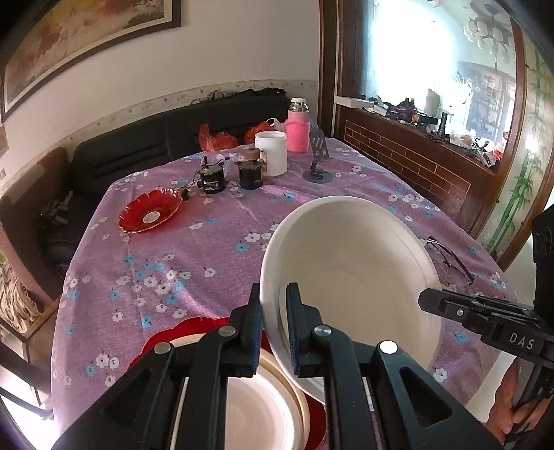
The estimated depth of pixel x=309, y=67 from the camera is 1.5 m.
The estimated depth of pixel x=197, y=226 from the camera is 0.4 m.
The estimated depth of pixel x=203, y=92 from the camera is 1.3 m.
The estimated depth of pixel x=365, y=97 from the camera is 1.3 m.
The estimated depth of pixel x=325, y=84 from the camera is 1.4 m.
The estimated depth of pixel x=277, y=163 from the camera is 0.5 m.
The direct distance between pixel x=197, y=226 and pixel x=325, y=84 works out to 1.7 m.
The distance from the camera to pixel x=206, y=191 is 0.5 m.
